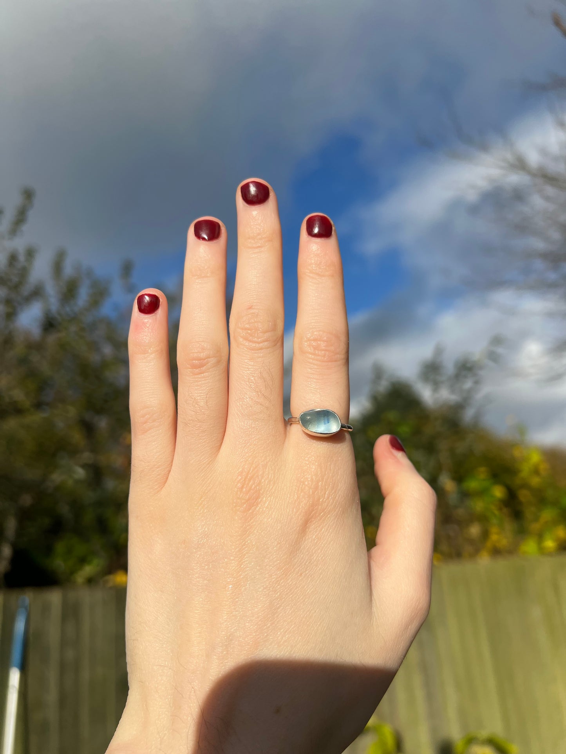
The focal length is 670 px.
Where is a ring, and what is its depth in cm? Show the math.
Location: (320, 422)
Endpoints: (288, 418), (353, 427)
Size in pixels = sqrt((353 - 288)**2 + (427 - 418)**2) = 66 px
True size ~ 2.0 cm
Distance from the camera = focal length * true size / size in pixels = 670 * 2.0 / 66 = 20.3 cm
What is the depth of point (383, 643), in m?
0.193
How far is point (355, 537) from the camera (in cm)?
20.2
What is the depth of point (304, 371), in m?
0.216
